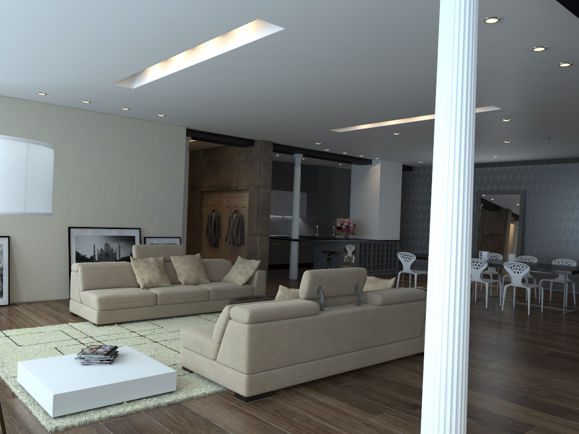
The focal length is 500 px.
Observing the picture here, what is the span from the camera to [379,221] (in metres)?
12.9

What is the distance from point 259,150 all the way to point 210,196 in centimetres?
220

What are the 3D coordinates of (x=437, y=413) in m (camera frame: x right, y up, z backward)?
(0.60, -0.80, -2.04)

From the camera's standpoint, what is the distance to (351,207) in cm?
1357

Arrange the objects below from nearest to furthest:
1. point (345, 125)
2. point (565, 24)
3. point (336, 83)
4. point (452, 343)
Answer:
point (452, 343) → point (565, 24) → point (336, 83) → point (345, 125)

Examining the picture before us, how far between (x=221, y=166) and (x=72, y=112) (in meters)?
4.08

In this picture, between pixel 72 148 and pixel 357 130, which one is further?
pixel 357 130

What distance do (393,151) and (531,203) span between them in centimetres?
357

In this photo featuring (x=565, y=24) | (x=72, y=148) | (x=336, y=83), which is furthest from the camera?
(x=72, y=148)

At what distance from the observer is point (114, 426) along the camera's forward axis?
10.6 ft

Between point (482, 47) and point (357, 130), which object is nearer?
point (482, 47)

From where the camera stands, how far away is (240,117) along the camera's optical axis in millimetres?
8116

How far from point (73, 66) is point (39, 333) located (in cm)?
299

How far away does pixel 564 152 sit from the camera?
411 inches

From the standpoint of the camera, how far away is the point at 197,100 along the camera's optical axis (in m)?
7.03

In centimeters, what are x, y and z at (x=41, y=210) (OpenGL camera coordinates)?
(-125, 3, -252)

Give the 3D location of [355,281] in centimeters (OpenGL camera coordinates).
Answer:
(63, -61, -477)

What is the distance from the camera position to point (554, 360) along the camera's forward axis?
5290mm

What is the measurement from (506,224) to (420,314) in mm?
8009

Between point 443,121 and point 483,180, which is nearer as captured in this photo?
point 443,121

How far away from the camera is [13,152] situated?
7.74 ft

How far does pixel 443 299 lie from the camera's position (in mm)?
2044

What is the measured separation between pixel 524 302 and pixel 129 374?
26.2 feet
